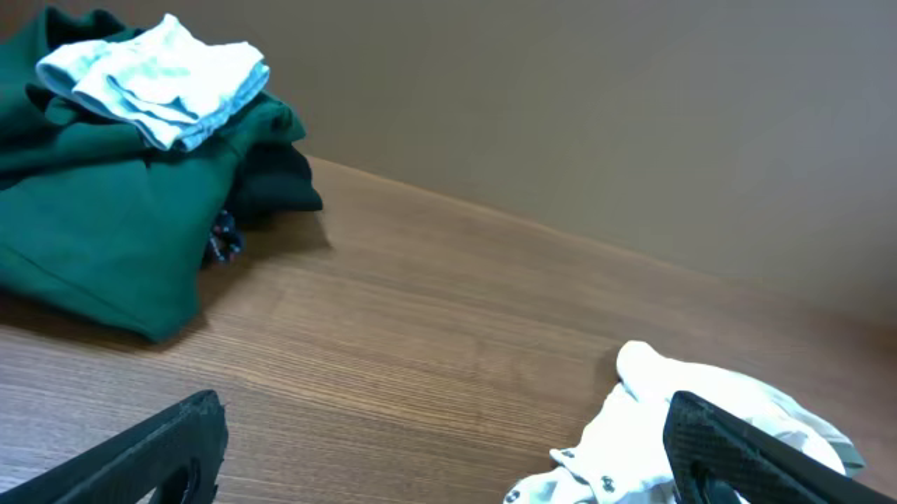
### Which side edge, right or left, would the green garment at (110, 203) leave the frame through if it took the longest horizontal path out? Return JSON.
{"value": "right"}

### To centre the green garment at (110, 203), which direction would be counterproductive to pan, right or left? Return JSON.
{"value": "right"}

